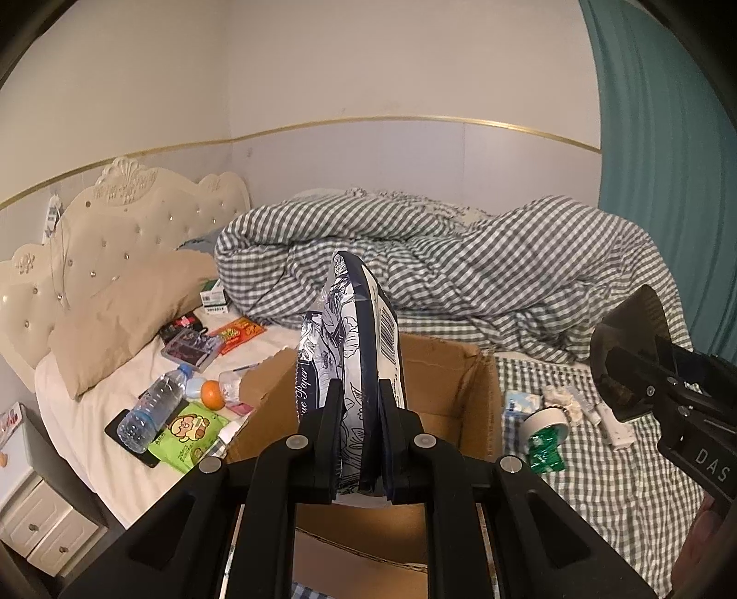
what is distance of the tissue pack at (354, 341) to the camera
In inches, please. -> Looks like 4.4 inches.
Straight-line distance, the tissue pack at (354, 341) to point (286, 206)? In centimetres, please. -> Best guess: 56.4 centimetres.
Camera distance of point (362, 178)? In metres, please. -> Its depth is about 1.331 metres.
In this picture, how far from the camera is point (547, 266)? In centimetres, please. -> Close to 45.0 centimetres.
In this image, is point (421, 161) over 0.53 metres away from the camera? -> Yep.
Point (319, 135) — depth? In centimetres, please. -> It's about 127.5 centimetres away.
